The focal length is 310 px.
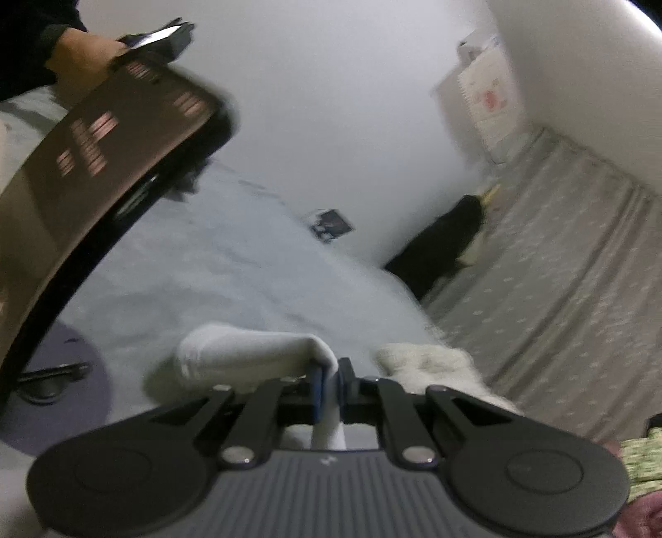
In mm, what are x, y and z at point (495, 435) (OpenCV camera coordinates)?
(41, 35, 62)

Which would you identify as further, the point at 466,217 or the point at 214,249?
the point at 466,217

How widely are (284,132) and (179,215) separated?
130.0 cm

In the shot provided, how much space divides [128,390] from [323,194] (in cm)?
175.5

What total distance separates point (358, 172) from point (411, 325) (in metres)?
1.155

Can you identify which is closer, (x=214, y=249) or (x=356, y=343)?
(x=214, y=249)

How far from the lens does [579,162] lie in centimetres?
181.8

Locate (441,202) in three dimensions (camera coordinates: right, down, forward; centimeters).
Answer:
(87.5, -70.6, 224.2)

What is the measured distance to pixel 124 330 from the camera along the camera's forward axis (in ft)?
0.557

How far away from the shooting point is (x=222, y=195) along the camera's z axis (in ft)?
1.912

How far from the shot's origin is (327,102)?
1427 mm

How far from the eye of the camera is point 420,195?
211.0cm

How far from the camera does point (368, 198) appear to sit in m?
1.930

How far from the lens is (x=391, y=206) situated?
205.5 centimetres

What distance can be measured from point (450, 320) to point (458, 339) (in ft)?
0.543

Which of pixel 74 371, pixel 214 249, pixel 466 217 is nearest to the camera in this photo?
pixel 74 371

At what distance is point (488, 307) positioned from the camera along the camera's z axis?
6.796ft
